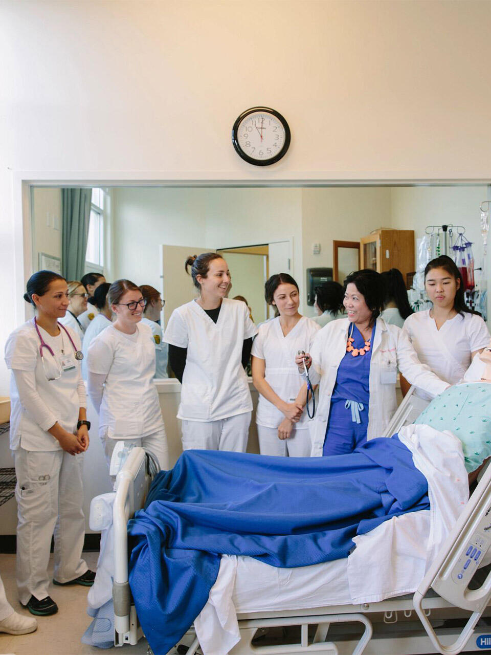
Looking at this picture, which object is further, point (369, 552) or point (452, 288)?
point (452, 288)

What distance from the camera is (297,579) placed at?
66.1 inches

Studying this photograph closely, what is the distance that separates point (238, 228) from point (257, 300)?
1.42 ft

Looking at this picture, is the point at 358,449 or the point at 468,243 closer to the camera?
the point at 358,449

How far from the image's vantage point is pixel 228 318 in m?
2.88

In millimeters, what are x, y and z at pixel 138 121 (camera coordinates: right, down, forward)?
(-584, -1124, 2961)

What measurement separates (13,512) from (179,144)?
2272mm

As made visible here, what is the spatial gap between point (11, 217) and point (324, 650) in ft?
8.34

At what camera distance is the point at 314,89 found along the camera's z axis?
2.99 m

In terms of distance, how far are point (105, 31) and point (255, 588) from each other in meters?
2.82

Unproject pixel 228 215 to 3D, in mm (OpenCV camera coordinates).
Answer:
(-99, -647, 3131)

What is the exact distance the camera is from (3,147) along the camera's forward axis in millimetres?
2941

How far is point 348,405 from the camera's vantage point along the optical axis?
2615 millimetres

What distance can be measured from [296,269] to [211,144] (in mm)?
859

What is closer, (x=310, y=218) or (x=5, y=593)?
(x=5, y=593)

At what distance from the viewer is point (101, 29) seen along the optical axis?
292cm

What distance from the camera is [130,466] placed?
74.3 inches

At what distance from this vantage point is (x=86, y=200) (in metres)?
3.12

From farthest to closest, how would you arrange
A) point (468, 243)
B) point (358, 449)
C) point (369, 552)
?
point (468, 243) → point (358, 449) → point (369, 552)

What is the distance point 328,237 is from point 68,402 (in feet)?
5.71

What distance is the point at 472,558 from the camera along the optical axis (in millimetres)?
1687

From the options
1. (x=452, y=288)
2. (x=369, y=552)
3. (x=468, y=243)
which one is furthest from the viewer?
(x=468, y=243)

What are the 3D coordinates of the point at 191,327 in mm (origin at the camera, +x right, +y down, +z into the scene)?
(-285, 1, 2867)
